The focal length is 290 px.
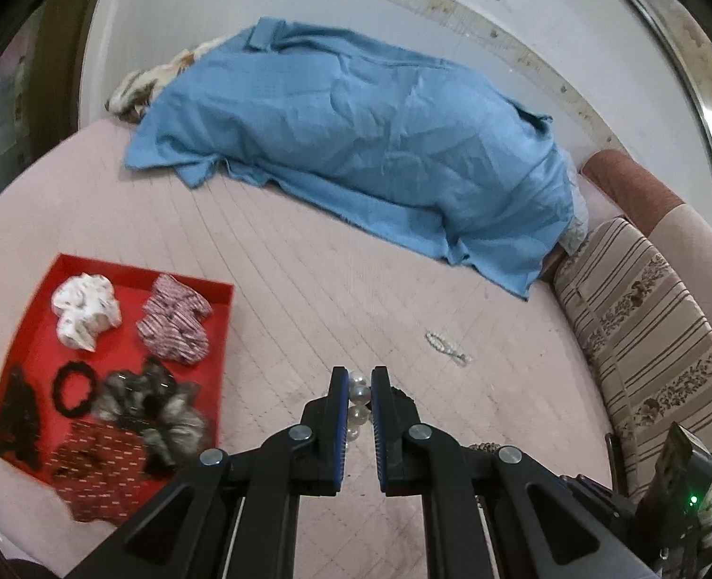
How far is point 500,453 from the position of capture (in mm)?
63

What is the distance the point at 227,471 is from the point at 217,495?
0.034 ft

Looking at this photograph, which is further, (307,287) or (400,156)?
(400,156)

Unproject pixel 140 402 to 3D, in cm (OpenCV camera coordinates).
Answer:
(-15.4, 7.9, 15.3)

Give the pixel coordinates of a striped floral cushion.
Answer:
(647,333)

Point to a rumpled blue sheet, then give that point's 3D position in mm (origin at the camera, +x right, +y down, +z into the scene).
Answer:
(363, 134), at (13, -278, 469)

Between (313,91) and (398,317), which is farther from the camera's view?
(313,91)

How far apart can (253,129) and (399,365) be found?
45.8cm

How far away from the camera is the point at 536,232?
600 millimetres

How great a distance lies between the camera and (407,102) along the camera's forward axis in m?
0.474

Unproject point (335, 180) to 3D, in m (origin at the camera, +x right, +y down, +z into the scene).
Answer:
(-0.039, -0.208, 0.525)

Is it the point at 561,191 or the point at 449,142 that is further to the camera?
the point at 561,191

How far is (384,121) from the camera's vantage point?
466mm

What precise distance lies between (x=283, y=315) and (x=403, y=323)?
0.543 feet

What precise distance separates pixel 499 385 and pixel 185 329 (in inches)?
16.58

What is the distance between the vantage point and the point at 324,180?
0.521 meters

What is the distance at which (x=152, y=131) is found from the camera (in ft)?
1.306

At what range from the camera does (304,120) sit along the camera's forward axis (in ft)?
1.487

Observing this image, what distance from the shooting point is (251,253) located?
373 mm
